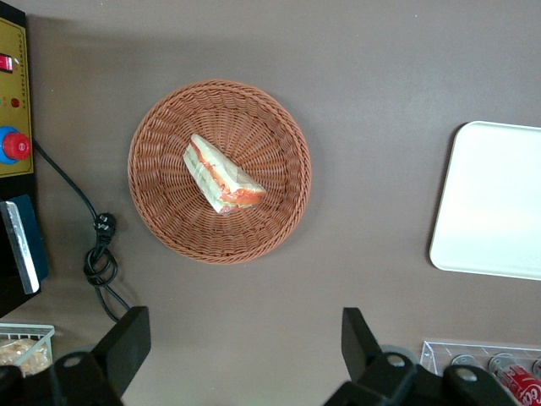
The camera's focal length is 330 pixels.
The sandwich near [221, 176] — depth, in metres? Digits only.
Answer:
0.464
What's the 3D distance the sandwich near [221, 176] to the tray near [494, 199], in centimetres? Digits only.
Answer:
47.6
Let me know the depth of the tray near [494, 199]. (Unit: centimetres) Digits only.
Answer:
57.2
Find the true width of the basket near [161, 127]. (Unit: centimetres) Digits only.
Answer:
29.1
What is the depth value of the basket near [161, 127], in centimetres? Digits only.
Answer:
52.4
